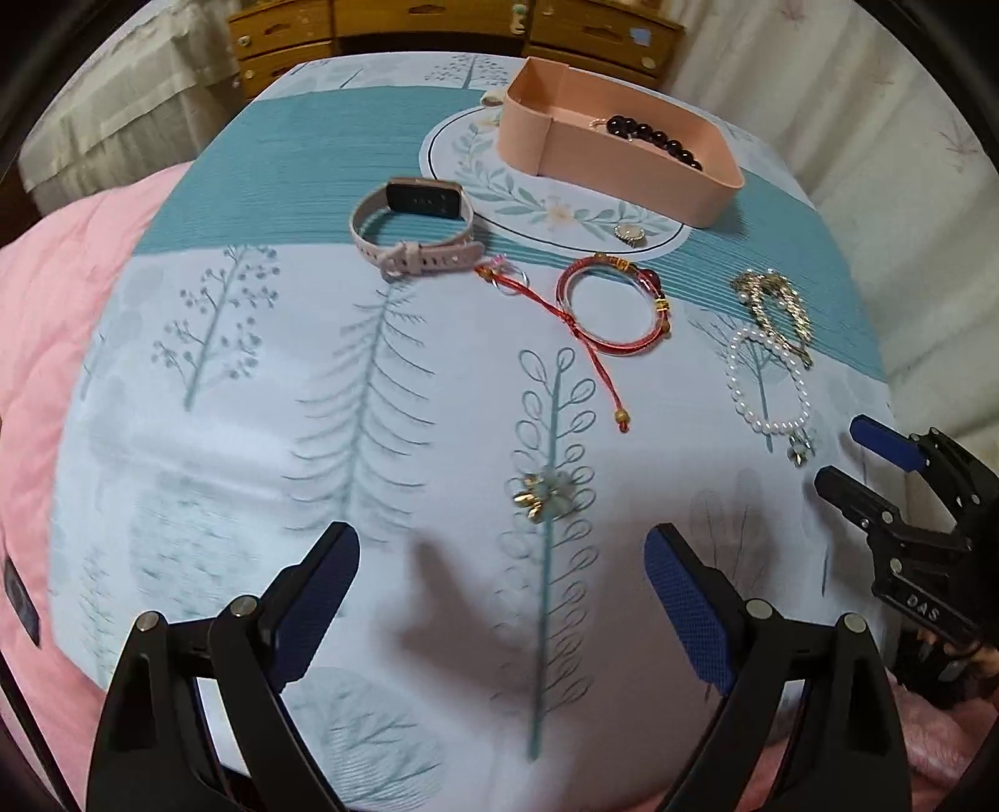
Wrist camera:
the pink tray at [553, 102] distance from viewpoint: 0.251 m
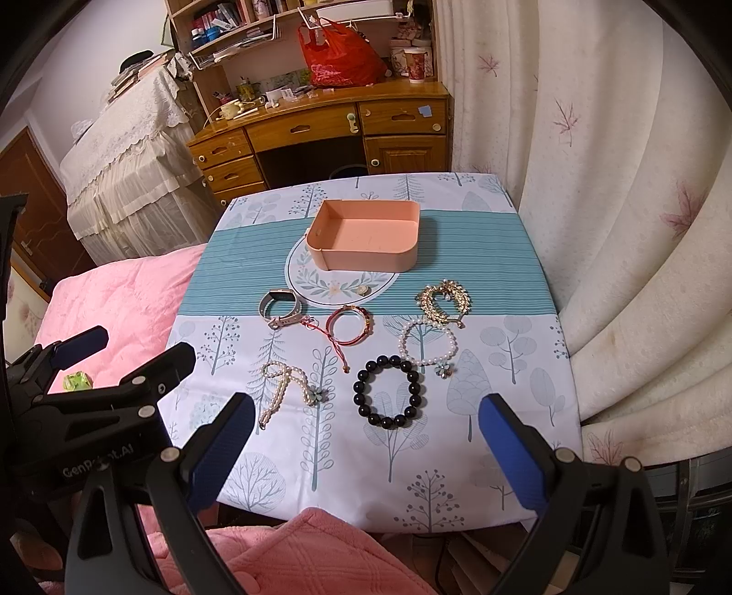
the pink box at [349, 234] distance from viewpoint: 0.486 m
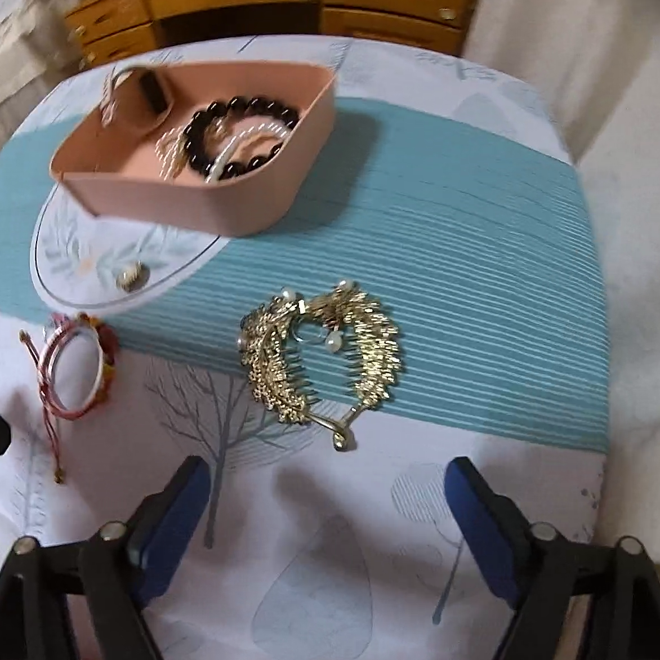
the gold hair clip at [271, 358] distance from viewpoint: 0.159 m
